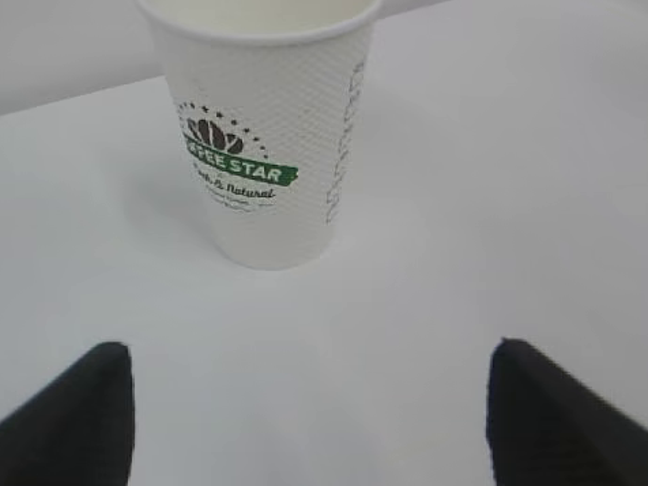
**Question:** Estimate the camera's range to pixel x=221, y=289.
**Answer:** 0.290m

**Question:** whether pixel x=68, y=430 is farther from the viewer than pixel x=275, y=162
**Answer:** no

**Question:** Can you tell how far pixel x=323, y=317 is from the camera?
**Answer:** 0.279m

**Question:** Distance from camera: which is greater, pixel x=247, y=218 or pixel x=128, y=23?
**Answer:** pixel x=128, y=23

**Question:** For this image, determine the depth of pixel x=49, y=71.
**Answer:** 0.413m

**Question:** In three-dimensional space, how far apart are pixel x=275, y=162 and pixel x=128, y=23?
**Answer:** 0.230m

